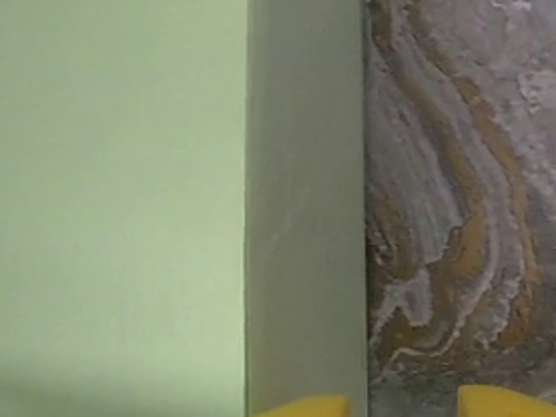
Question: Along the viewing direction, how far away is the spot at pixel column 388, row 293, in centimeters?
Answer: I'd say 12.6 cm.

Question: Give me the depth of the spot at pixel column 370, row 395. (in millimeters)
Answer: Estimated at 128 mm.

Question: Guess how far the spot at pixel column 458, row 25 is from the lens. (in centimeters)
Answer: Approximately 11.8 cm.

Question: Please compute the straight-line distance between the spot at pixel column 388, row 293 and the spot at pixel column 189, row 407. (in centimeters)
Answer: About 4.3 cm.

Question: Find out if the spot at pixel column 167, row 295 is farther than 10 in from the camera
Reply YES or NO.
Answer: NO.

